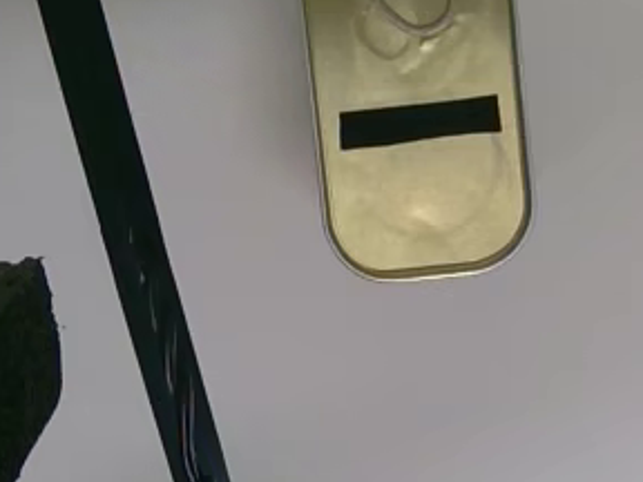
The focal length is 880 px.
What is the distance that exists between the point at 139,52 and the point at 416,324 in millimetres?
122

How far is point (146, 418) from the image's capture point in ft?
0.96

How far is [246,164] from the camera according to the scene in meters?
0.28

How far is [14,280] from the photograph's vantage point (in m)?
0.11

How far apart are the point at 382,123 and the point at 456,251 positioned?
39 mm

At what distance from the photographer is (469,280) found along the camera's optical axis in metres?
0.28

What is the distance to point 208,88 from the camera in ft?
0.91

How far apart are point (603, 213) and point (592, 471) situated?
8.9 cm

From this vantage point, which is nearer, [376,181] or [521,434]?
[376,181]

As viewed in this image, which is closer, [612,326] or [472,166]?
[472,166]

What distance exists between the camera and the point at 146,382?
29.1 centimetres

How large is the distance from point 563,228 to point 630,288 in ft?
0.10

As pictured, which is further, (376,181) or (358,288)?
(358,288)

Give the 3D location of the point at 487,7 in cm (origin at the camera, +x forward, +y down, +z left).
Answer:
(22.7, -6.2, -4.4)

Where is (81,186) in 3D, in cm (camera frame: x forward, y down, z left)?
(28.3, -1.7, 7.4)

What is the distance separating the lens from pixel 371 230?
0.768ft

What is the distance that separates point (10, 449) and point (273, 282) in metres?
0.18

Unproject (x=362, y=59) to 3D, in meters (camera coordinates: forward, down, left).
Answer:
(0.230, -0.048, -0.011)

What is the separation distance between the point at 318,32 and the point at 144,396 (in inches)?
5.26

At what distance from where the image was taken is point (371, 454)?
0.29 meters

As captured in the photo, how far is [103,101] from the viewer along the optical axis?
0.915 feet
